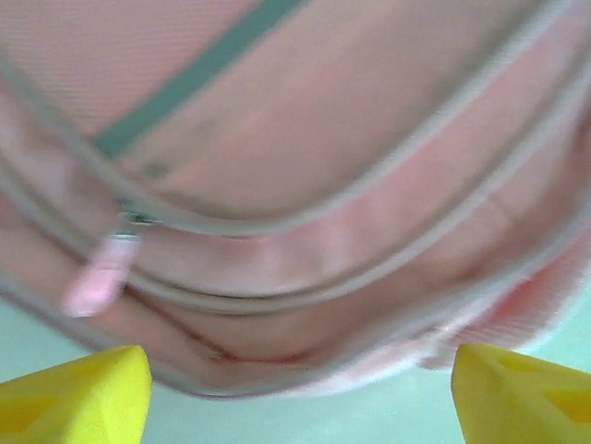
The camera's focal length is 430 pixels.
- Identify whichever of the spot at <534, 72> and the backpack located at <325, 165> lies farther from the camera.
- When the spot at <534, 72> and the backpack located at <325, 165> are compared by camera distance, the farther is the spot at <534, 72>.
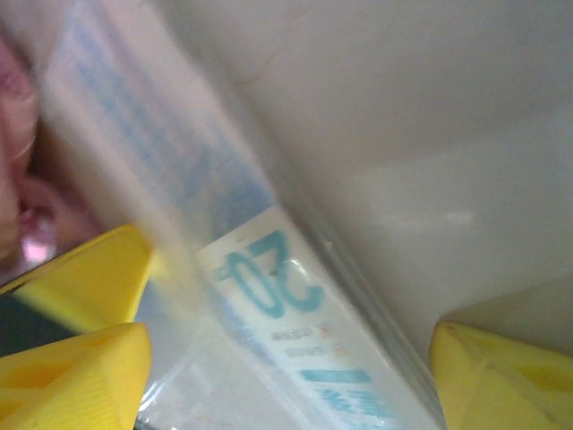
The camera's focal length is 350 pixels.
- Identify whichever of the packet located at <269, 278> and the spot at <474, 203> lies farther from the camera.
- When the packet located at <269, 278> and the spot at <474, 203> are compared by camera distance, the farther is the packet located at <269, 278>.
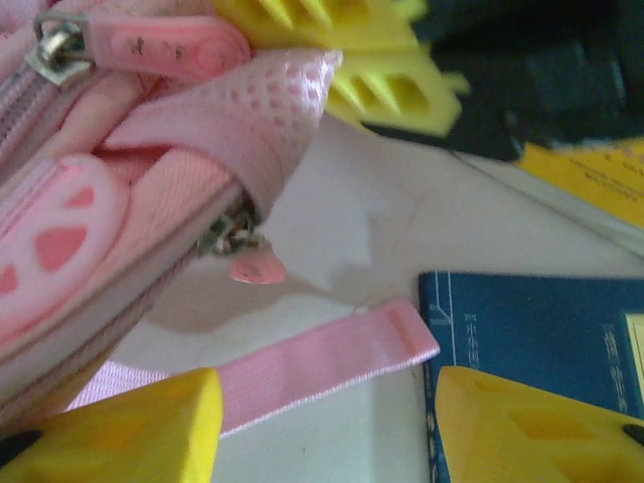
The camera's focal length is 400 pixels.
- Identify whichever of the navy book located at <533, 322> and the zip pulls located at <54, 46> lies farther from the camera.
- When the navy book located at <533, 322> and the zip pulls located at <54, 46> are compared by camera distance, the farther is the navy book.
